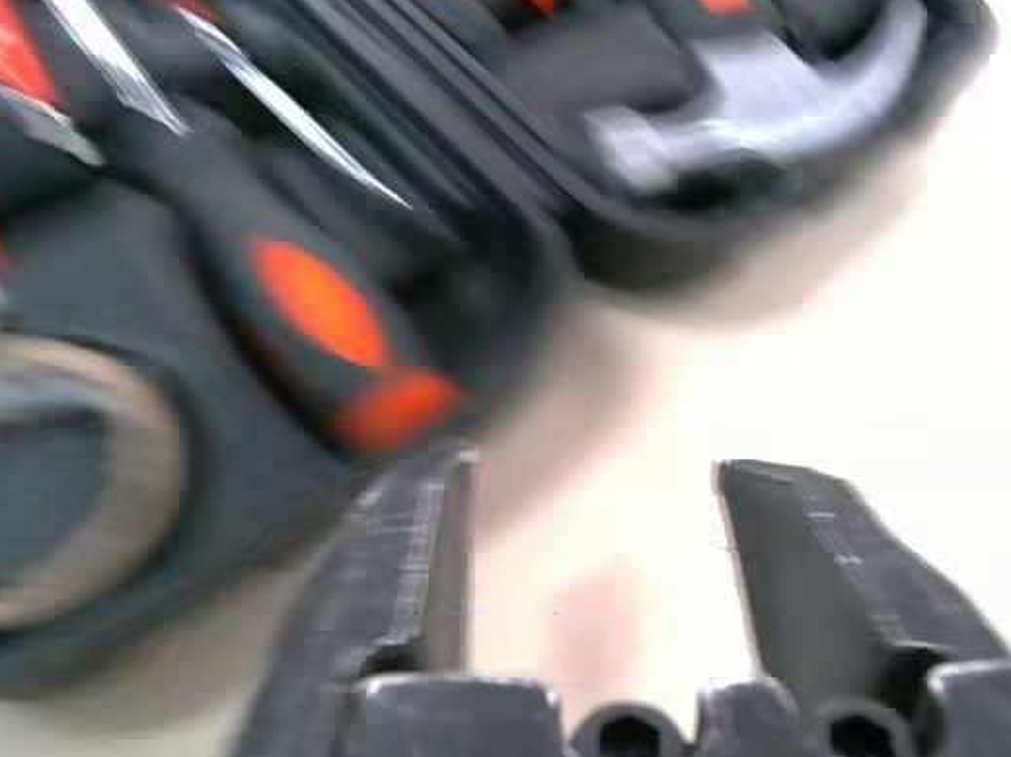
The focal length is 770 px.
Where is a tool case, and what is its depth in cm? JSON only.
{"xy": [100, 279], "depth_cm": 13.6}
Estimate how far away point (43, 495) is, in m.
0.119
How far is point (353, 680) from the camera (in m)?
0.064
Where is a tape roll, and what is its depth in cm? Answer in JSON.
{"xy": [28, 380], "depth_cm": 12.8}
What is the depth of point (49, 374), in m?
0.128
